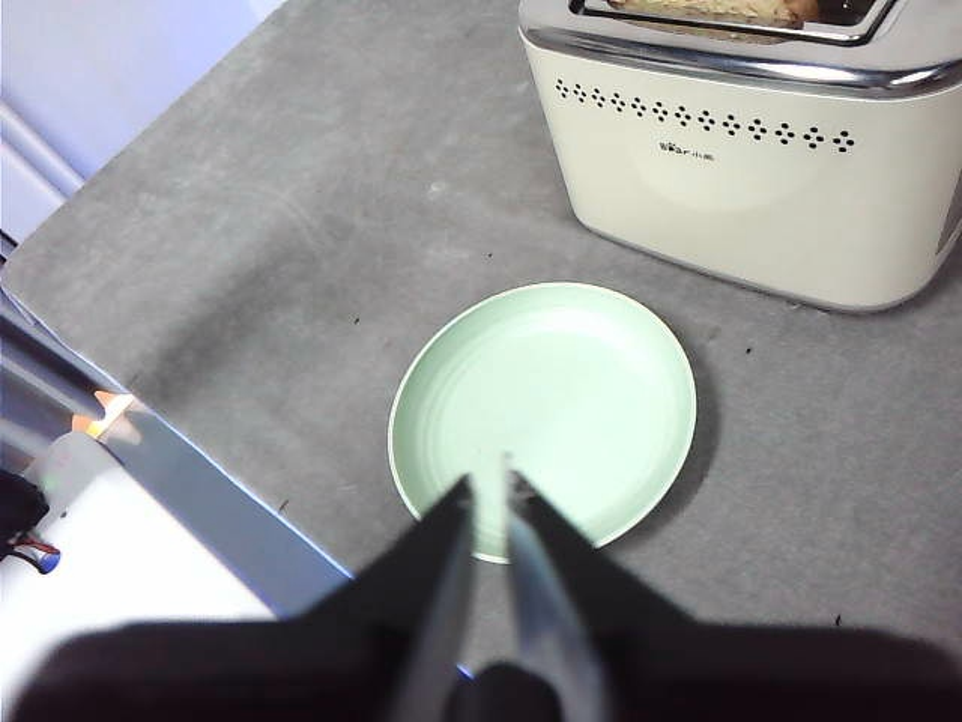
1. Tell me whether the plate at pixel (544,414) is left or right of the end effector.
From what I can see, right.
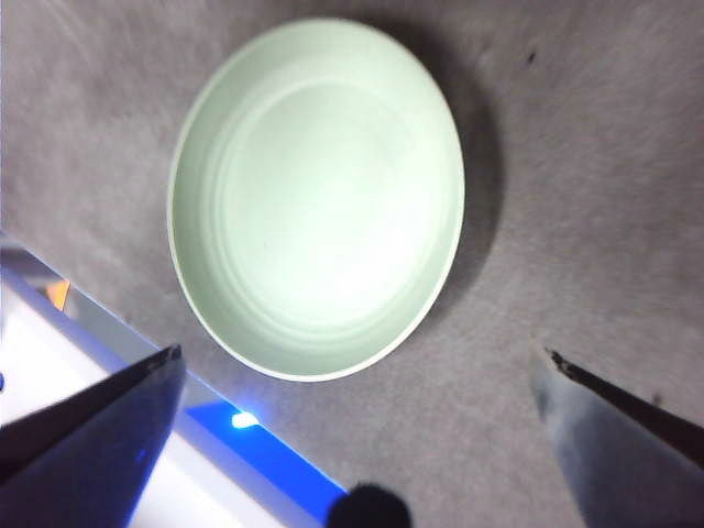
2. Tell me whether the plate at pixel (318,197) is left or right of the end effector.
From what I can see, left.
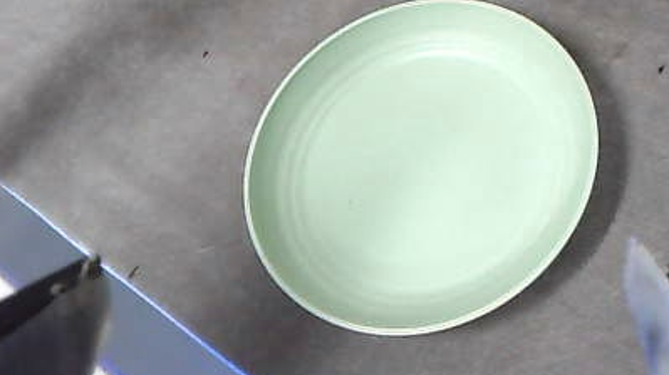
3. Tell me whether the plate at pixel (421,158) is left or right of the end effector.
From what I can see, right.
